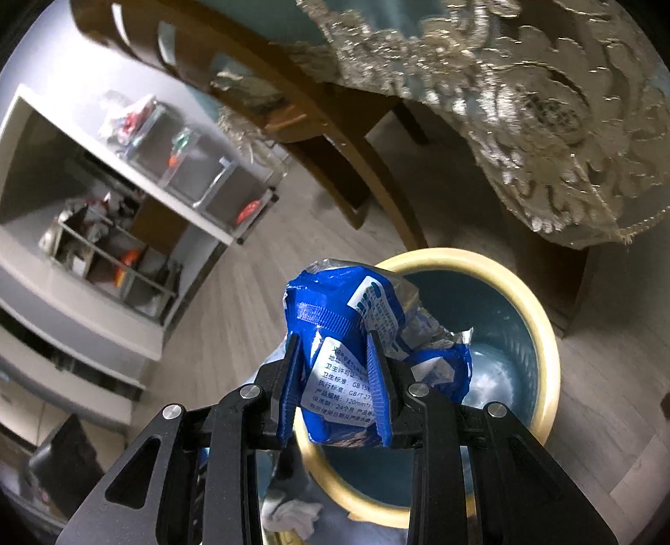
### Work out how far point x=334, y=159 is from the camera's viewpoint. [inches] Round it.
28 in

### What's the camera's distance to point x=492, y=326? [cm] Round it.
28 cm

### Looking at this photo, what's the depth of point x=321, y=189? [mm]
1077 mm

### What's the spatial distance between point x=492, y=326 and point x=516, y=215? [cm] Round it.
15 cm

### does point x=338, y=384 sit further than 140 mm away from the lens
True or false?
false

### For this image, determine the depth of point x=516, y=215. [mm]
187 mm

